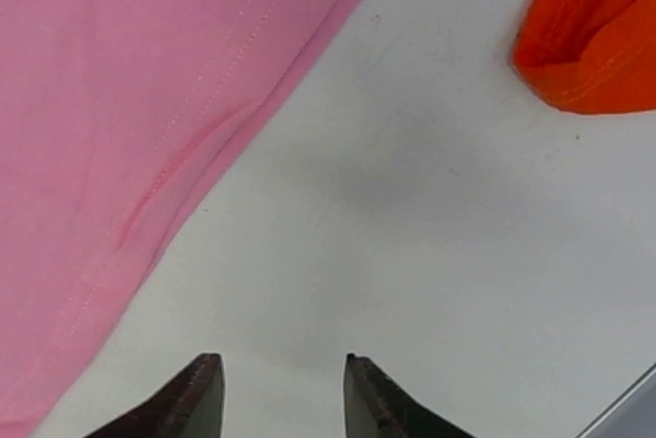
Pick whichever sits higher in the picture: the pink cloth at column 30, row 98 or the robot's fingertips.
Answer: the pink cloth at column 30, row 98
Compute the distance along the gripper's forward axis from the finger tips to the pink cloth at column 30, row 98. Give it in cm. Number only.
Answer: 8.6
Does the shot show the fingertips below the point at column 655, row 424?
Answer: no
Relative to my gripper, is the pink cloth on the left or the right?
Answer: left
